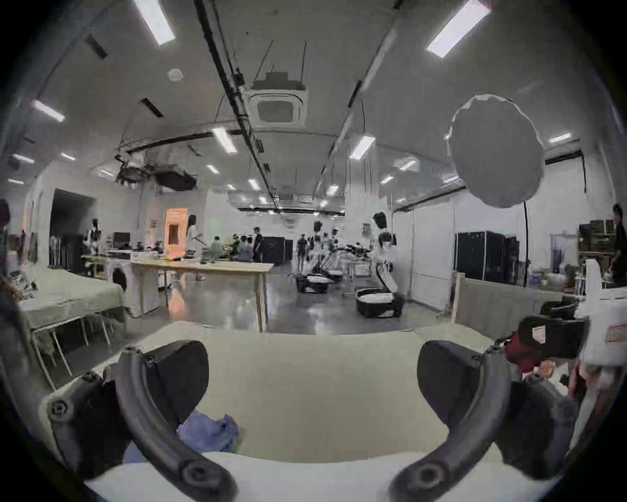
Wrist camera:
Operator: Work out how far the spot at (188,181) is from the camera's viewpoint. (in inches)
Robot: About 214.5 in.
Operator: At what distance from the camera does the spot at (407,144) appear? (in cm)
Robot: About 561.7 cm.
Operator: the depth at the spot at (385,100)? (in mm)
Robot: About 3671 mm.
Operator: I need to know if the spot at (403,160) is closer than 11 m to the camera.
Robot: Yep.
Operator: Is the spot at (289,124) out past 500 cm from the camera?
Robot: Nope.
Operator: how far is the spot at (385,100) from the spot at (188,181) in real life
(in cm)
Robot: About 689.8 cm.
